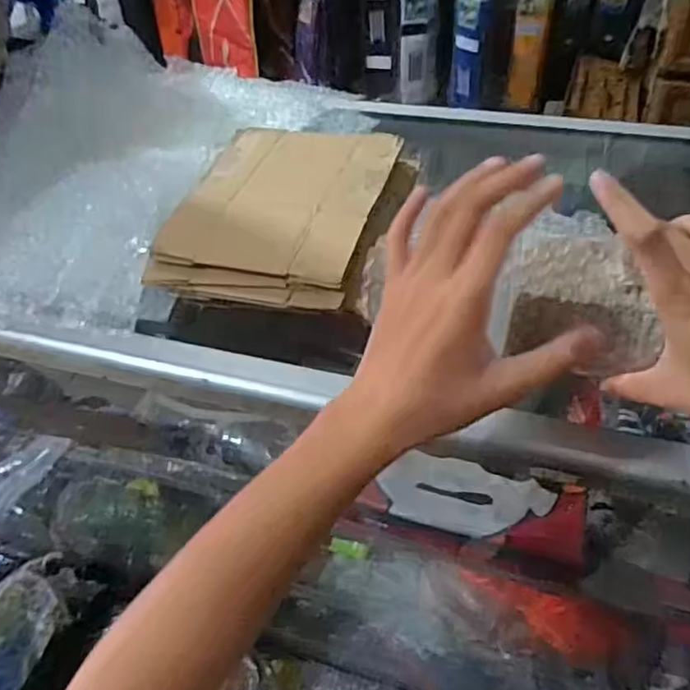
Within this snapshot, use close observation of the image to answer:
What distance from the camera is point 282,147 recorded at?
23.20 inches

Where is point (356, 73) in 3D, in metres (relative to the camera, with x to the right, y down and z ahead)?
(0.035, -0.869, 1.989)

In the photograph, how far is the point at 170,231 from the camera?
0.506 meters

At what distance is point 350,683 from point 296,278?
0.683 meters

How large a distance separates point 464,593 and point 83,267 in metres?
0.511

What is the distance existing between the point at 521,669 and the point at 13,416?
3.143 ft

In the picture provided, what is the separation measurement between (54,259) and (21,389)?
77.1cm

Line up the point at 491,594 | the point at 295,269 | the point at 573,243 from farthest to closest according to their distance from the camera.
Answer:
the point at 491,594 → the point at 295,269 → the point at 573,243

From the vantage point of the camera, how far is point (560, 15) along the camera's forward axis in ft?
5.749

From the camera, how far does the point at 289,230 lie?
503mm

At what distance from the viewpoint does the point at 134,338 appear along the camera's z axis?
0.508m

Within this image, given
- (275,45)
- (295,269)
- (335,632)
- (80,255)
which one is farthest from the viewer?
(275,45)

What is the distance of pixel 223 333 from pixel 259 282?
17.0cm

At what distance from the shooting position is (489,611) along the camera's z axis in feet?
2.237

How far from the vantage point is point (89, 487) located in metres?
1.006

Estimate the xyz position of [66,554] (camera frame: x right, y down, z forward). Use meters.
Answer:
(-0.402, 0.300, 0.942)

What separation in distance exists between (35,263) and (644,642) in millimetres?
671

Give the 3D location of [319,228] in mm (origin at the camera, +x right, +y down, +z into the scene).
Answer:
(-20, -93, 501)

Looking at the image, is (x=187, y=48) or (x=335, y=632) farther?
(x=187, y=48)

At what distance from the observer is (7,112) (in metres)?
0.602

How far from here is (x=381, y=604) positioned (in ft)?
3.071

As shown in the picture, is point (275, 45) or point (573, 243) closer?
point (573, 243)
